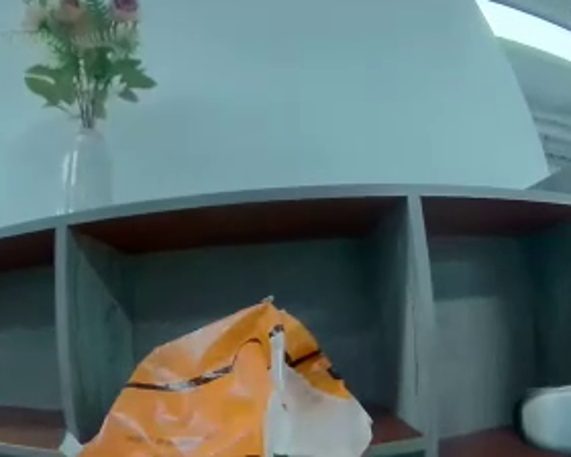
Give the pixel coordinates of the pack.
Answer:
(217,400)

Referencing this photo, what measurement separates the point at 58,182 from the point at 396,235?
0.464 meters

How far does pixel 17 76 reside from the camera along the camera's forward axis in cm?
47.1

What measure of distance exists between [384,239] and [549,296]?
274mm

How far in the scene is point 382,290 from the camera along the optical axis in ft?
1.060

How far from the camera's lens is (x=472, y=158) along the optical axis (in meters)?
0.443

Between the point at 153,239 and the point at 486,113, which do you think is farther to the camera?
the point at 486,113

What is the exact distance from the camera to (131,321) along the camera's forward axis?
1.123 feet

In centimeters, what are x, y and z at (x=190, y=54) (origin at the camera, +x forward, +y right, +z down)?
(47.6, -14.8, -28.9)

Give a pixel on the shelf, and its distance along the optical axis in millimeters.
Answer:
(412, 309), 251 millimeters

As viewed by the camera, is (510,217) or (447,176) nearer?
(510,217)

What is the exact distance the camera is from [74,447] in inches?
7.36

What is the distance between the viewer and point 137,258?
1.199 feet

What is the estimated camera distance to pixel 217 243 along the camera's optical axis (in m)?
0.362

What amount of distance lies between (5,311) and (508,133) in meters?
0.826

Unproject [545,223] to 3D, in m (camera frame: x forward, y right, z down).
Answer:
(0.340, 0.335, -0.022)

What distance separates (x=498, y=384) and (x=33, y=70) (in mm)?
701

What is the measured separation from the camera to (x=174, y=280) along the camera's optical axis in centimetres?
36.1
